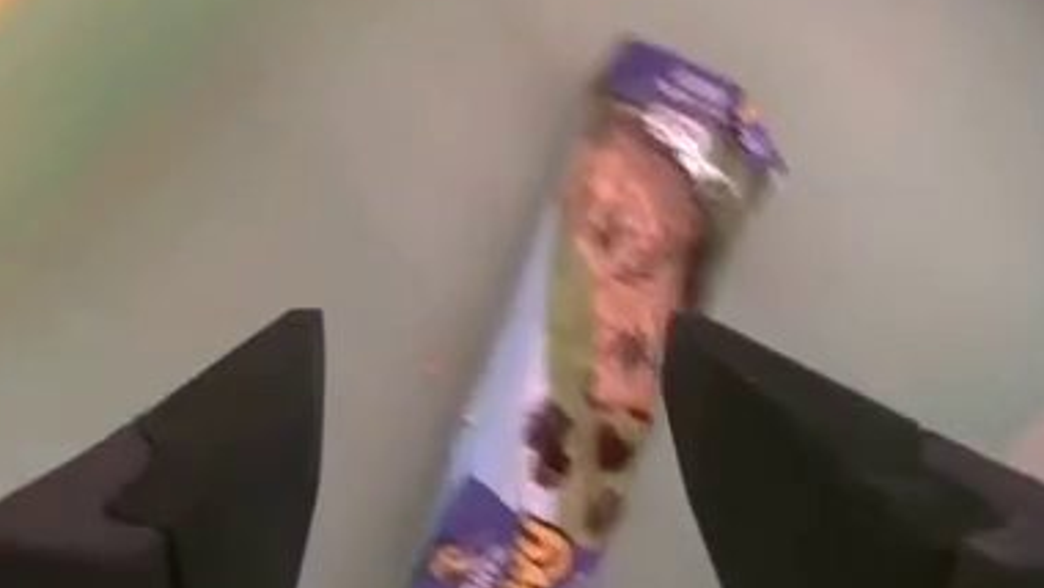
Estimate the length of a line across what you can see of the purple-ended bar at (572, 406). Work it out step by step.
Physical size ~ 3.2 cm
Edges: (484, 367), (644, 439)
Size in the image = sqrt((644 - 484)**2 + (439 - 367)**2) = 175 px
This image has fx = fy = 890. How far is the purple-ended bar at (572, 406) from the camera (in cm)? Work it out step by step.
Depth = focal length * physical size / size in the image = 890 * 3.2 / 175 = 16.3 cm
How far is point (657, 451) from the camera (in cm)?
18.0
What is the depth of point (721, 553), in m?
0.09
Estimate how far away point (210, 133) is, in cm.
18.1
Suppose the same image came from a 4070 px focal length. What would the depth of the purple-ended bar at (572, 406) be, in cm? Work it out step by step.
Depth = focal length * physical size / size in the image = 4070 * 3.2 / 175 = 74.4 cm
